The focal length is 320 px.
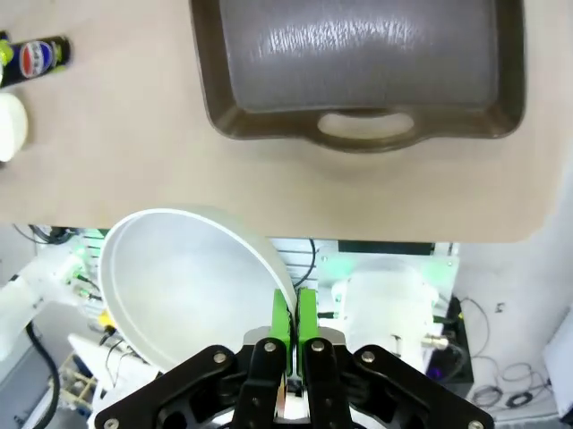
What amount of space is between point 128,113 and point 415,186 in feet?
1.08

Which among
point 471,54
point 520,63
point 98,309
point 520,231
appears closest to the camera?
point 520,63

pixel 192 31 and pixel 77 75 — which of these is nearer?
pixel 192 31

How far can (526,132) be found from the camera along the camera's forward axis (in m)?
0.24

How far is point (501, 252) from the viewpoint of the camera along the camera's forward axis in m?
1.19

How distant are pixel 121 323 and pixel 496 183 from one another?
0.34 meters

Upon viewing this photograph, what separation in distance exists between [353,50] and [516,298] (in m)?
1.57

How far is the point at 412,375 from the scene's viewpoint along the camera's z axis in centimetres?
8.7

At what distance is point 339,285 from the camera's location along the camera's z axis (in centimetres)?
55.5

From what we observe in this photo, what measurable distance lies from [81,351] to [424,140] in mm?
1223

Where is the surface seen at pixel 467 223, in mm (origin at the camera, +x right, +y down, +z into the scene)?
(191, 3, 307)

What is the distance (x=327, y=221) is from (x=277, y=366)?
0.857 feet

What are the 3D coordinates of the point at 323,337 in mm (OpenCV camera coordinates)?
(13, 43, 113)

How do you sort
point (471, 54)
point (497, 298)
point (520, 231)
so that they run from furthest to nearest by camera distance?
point (497, 298) > point (520, 231) > point (471, 54)

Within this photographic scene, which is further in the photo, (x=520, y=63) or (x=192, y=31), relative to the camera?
(x=192, y=31)

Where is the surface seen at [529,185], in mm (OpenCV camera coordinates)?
(250, -37, 267)

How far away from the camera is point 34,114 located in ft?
1.22

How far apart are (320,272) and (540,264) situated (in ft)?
4.13

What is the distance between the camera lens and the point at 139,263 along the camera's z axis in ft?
0.52

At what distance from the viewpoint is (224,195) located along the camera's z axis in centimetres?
36.3

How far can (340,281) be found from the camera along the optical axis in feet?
1.84

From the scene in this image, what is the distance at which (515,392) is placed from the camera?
1644mm

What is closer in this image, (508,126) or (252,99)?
(508,126)
